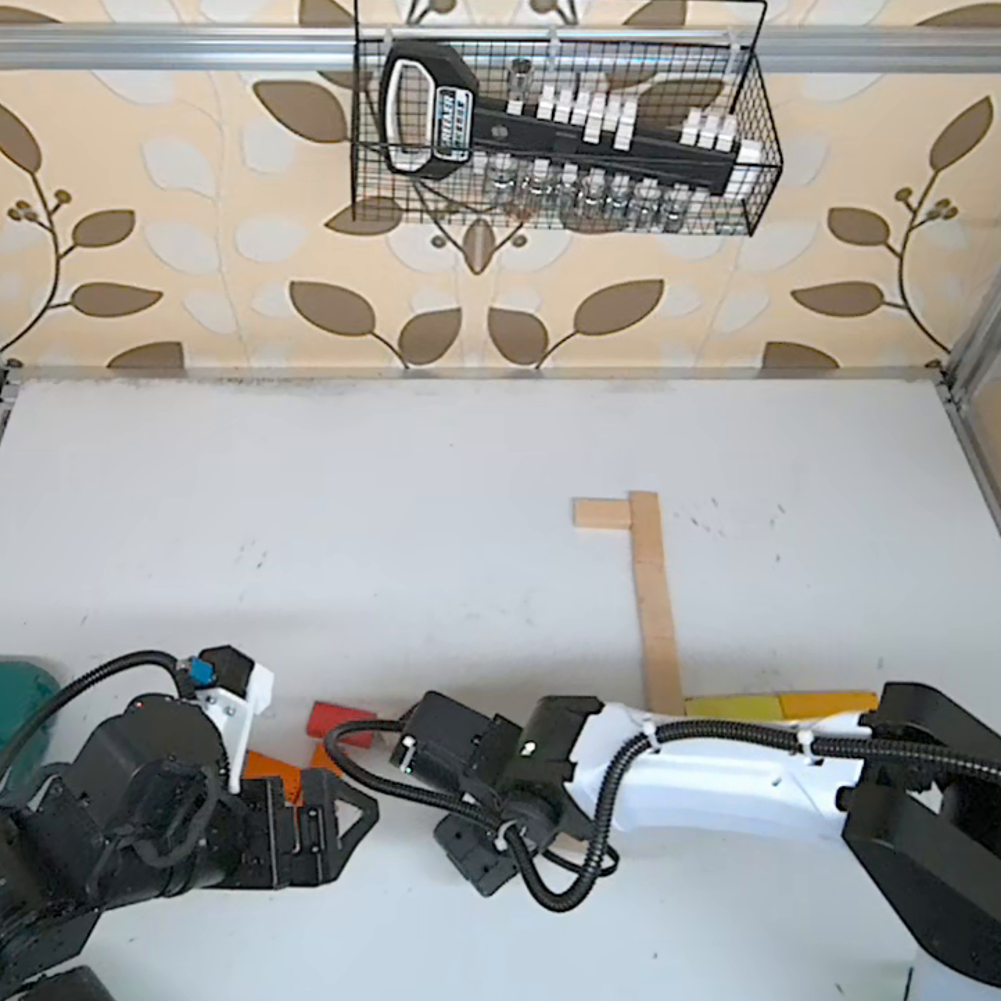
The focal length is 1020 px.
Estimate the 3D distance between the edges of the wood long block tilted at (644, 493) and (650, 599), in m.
0.120
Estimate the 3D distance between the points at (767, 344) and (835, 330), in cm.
7.8
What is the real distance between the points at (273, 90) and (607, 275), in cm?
42.1
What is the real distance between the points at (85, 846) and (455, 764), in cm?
26.2
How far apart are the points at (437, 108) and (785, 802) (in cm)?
61.6
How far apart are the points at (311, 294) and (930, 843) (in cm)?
88.3
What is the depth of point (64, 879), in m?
0.504
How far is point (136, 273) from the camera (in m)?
1.148
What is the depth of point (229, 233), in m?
1.108
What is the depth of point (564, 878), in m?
0.864
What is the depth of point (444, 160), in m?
0.902
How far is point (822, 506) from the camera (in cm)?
109.9
